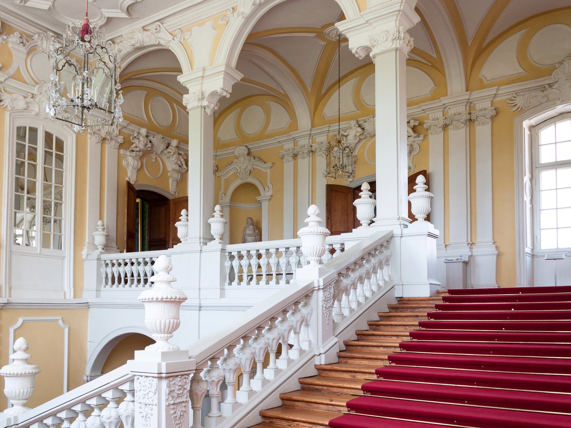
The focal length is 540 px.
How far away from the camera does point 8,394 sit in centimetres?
470

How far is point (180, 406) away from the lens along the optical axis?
3426 mm

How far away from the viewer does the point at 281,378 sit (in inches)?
181

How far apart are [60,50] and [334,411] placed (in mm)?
4163

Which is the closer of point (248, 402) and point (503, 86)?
point (248, 402)

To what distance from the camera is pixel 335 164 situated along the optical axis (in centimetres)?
1043

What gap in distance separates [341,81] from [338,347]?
8.07 metres

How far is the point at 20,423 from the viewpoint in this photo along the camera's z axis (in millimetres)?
4434

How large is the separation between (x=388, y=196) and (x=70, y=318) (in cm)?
634

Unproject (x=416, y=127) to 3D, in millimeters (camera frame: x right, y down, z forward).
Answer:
(2619, -1728, 10950)

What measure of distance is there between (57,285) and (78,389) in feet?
21.0

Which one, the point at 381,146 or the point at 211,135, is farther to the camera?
the point at 211,135

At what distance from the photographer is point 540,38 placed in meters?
9.85

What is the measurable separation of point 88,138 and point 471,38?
748cm

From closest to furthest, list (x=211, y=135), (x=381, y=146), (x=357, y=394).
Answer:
(x=357, y=394) → (x=381, y=146) → (x=211, y=135)

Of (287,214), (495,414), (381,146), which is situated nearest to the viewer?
(495,414)

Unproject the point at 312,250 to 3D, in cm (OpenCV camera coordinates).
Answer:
(25, 34, 508)

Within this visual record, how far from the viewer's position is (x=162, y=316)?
3344 millimetres

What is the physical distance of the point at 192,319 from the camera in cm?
844

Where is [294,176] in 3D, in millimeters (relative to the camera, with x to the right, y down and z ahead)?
(201, -876, 12650)

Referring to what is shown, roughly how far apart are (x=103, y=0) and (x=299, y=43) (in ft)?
12.3

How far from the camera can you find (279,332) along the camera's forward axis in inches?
182
